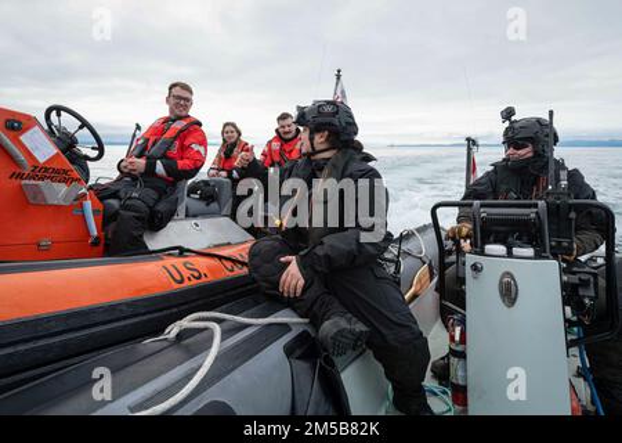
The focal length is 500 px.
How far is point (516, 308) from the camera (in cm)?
187.9
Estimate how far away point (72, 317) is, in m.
1.963
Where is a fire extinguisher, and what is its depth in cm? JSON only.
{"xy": [458, 363], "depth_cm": 217.3}
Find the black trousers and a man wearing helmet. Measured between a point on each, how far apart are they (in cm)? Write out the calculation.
Black trousers: pixel (362, 305), depth ≈ 206.7 cm
Man wearing helmet: pixel (343, 262), depth ≈ 196.7 cm
Offset in the image plane ≈ 20.5 cm
Depth offset = 206.7 - 196.7 = 10.0 cm
Straight-line distance = √(offset in the image plane² + depth offset²) = √(20.5² + 10.0²) = 22.8 cm
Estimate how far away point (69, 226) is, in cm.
278.8
